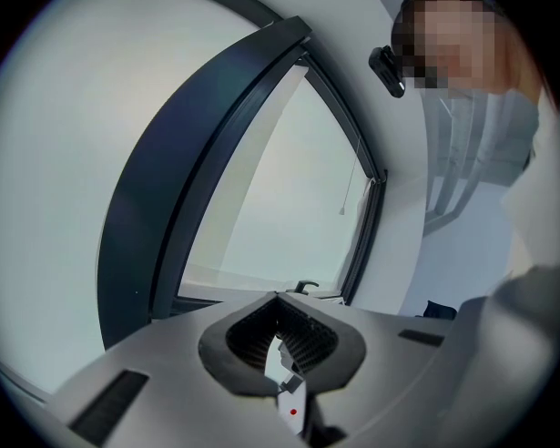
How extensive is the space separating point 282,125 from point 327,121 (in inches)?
9.58

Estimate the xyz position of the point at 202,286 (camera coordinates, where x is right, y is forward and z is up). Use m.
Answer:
(-0.175, 0.271, -0.143)

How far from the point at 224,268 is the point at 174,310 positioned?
0.142m

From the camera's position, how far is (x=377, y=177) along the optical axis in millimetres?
704

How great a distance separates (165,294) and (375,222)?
0.952 metres

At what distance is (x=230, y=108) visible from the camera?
17.3cm

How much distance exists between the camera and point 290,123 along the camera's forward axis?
1.150 ft

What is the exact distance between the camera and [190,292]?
22.9 cm

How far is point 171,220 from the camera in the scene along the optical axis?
156 mm

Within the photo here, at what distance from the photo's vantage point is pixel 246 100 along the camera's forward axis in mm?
187

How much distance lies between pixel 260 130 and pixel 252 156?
7.3 centimetres

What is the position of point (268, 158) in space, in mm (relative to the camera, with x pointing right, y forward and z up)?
(-29, 328, 166)

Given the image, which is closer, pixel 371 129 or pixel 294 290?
pixel 294 290

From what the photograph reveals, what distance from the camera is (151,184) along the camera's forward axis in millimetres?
118

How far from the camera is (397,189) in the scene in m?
0.693

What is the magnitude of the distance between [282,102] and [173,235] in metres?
0.428

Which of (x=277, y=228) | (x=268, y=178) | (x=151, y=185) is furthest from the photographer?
(x=277, y=228)

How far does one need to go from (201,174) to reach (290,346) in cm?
22.1

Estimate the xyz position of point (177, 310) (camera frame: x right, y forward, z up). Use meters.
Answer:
(-0.187, 0.190, -0.158)

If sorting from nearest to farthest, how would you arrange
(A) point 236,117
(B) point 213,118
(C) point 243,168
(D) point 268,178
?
(B) point 213,118 → (A) point 236,117 → (C) point 243,168 → (D) point 268,178

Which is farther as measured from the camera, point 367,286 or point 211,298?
point 367,286

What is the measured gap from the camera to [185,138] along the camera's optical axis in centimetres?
13.1
